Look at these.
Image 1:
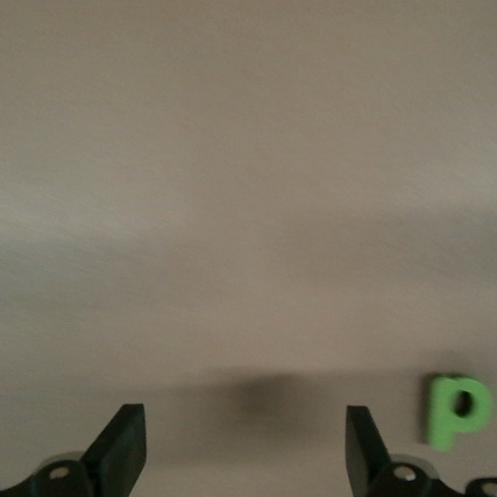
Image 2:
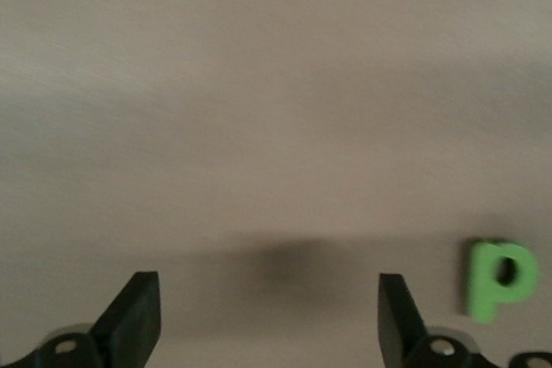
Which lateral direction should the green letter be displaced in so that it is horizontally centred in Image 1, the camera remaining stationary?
left
